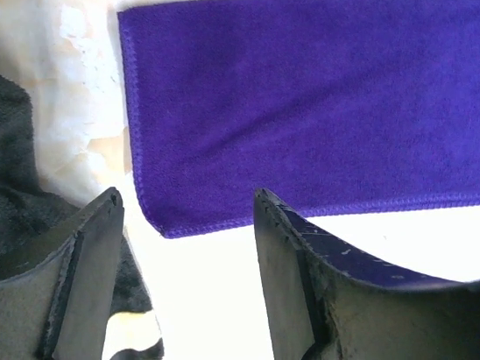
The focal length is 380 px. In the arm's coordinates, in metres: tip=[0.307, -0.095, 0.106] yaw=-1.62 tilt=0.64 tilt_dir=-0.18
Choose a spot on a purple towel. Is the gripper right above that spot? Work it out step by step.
Purple towel: at (360, 102)
Where the gripper would land: (173, 146)
Gap right in the image: about 0.120 m
Gap up in the image: about 0.028 m
Image right, in the arm's axes = (cos(yaw), sin(yaw)) = (cos(-1.62), sin(-1.62)) = (-0.049, -0.999)
Image up, in the arm's axes = (-sin(yaw), cos(yaw)) = (0.999, -0.049)
Move = gap right * image right + gap up * image up = 0.120 * (-0.049, -0.999) + 0.028 * (0.999, -0.049) = (0.022, -0.121) m
Target = tip + move = (0.307, -0.095) + (0.022, -0.121) = (0.329, -0.216) m
Distance to move = sqrt(0.022^2 + (-0.121)^2) = 0.123 m
Lined up (within 0.02 m)? 0.123 >= 0.02, so no
